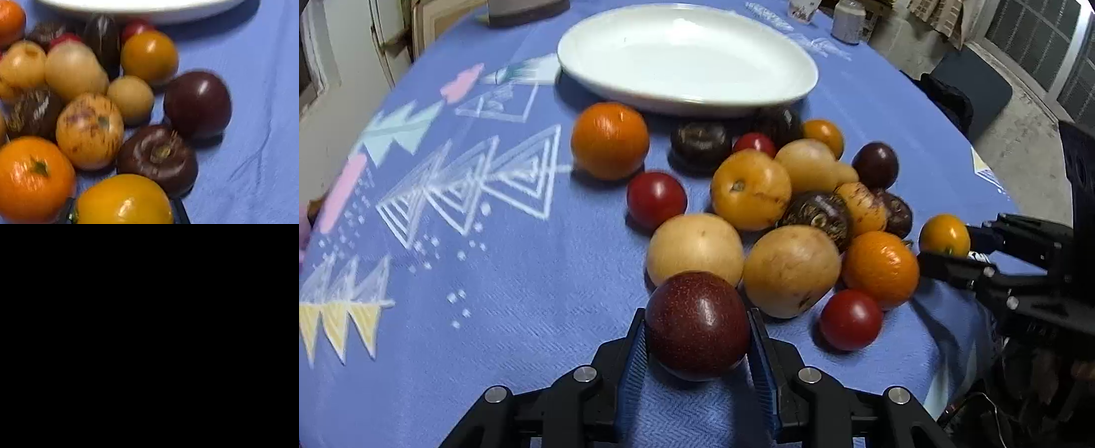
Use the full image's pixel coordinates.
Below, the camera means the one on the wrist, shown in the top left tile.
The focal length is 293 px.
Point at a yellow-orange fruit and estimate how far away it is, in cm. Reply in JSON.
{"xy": [124, 219], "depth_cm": 9.2}
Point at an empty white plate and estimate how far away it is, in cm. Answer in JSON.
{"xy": [145, 7], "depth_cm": 19.7}
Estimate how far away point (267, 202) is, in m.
0.14
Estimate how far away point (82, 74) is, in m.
0.17
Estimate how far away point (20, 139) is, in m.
0.14
